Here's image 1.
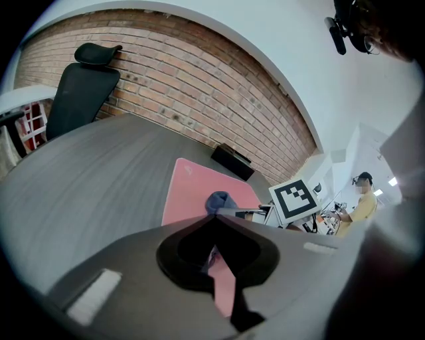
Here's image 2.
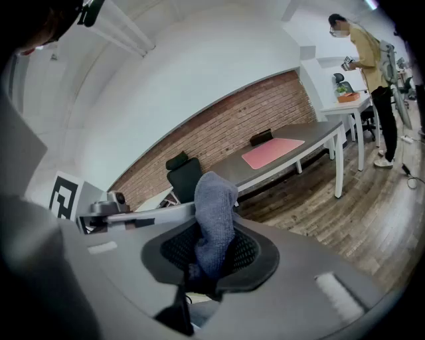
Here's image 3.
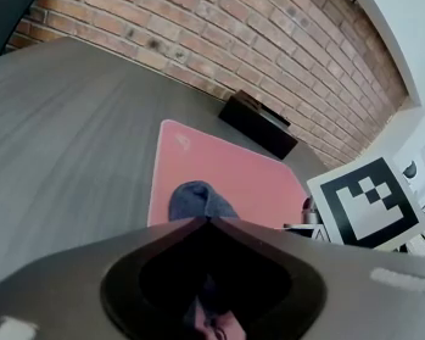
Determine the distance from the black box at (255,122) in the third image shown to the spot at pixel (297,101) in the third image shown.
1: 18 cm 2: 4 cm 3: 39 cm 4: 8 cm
3
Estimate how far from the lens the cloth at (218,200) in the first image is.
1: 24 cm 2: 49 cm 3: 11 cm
1
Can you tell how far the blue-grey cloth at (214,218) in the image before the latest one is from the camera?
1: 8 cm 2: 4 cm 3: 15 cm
1
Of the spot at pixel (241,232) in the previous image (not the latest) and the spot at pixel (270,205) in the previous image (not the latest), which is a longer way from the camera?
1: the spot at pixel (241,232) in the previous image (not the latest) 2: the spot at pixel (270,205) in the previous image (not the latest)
2
